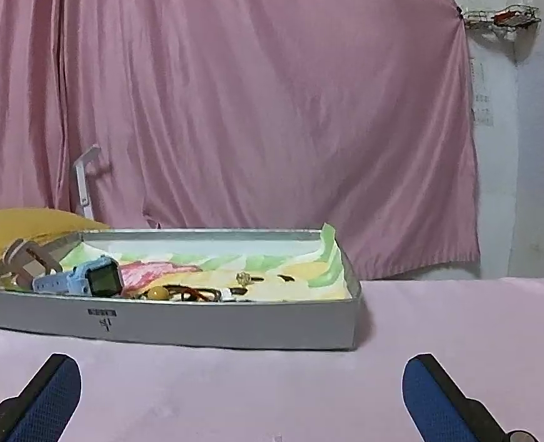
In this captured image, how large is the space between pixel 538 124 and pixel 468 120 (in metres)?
0.286

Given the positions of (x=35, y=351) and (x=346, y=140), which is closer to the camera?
(x=35, y=351)

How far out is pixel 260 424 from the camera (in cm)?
18.1

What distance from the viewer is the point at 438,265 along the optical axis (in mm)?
1422

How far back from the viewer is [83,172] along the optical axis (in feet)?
4.666

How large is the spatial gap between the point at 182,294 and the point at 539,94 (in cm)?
143.3

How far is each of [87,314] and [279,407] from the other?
155mm

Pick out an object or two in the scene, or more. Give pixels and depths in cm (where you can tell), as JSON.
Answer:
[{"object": "blue watch", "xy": [85, 277], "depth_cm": 29.8}, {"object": "shallow grey box", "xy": [167, 324], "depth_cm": 25.0}, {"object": "amber bead bracelet", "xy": [173, 293]}]

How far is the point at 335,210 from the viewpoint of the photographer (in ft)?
4.579

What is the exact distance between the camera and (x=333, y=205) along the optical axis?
1.392 metres

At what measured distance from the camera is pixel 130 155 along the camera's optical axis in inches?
57.02

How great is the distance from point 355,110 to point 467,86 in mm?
467

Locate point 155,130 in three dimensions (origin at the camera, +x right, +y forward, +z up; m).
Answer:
(-0.442, 1.404, 0.354)

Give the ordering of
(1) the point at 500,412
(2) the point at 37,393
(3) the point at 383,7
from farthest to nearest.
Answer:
(3) the point at 383,7
(1) the point at 500,412
(2) the point at 37,393

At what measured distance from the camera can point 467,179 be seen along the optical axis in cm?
132.4

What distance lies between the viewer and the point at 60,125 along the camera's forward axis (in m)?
1.391

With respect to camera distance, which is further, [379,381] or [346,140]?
[346,140]

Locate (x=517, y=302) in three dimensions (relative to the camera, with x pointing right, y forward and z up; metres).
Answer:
(0.243, 0.316, -0.075)
